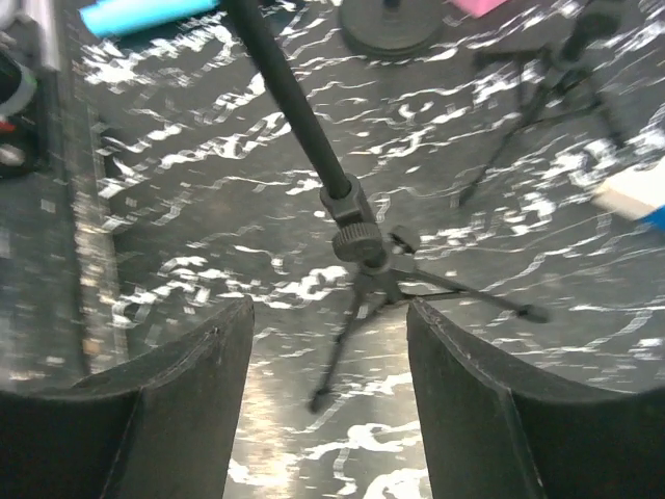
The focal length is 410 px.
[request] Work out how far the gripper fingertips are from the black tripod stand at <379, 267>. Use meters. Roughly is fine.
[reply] 0.10
